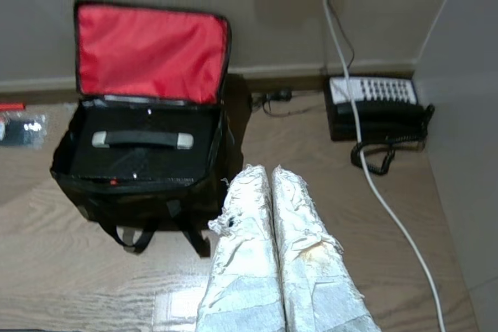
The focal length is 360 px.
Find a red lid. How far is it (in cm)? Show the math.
Position in the image: (151, 51)
Opposite edges: (78, 48), (227, 59)
Span in pixels = √((227 − 78)² + (59 − 48)²) = 149 px
Actual span ≈ 30.8 cm
Depth = focal length × actual span / span in pixels = 360 × 30.8 / 149 = 74.4 cm
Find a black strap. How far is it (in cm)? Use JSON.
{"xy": [137, 247], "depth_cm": 74.8}
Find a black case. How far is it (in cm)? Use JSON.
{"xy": [146, 186], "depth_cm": 63.2}
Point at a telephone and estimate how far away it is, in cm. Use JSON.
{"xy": [394, 119], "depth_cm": 79.4}
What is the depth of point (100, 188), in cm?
63.1
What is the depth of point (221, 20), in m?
0.69
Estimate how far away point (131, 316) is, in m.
0.69
